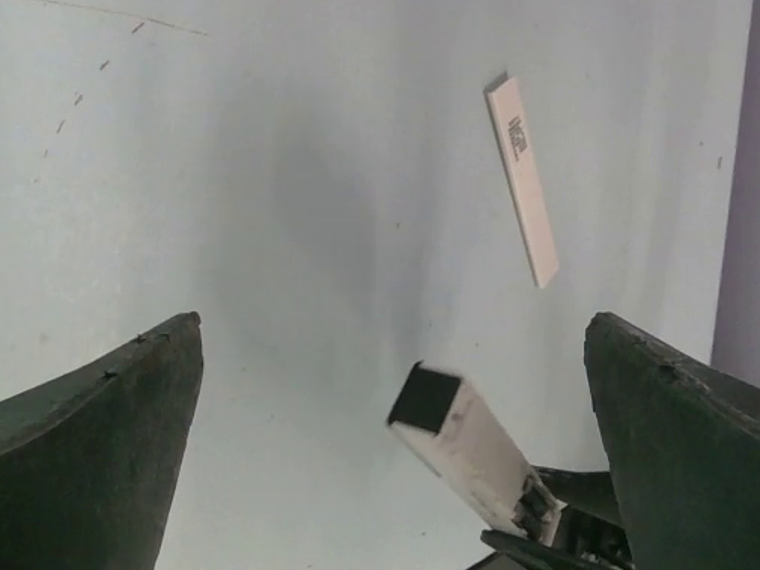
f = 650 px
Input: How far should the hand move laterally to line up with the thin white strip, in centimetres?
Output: The left/right gap between the gripper fingers and the thin white strip measures 8.2 cm to the right.
